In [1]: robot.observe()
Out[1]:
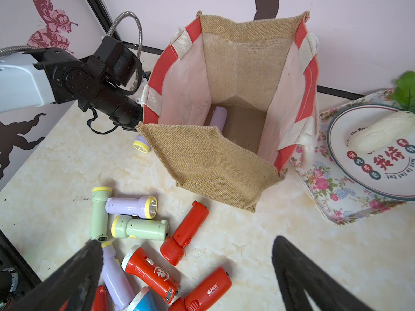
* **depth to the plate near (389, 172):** 399 millimeters
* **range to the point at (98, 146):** 498 millimeters
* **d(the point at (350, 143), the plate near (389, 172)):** 83 millimeters
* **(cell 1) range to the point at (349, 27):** 418 millimeters
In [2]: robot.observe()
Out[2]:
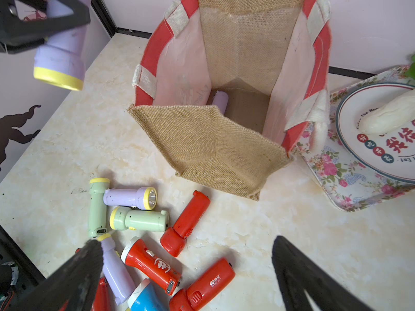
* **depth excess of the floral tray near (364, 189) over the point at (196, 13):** 69 millimeters
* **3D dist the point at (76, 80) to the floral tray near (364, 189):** 492 millimeters
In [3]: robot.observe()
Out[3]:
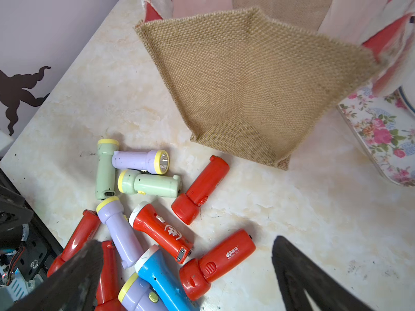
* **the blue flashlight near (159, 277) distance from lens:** 275 millimeters
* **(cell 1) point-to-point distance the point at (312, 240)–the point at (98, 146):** 579 millimeters
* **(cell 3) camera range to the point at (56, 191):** 391 millimeters
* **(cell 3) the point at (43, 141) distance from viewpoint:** 441 millimeters
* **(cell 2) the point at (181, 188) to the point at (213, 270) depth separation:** 87 millimeters
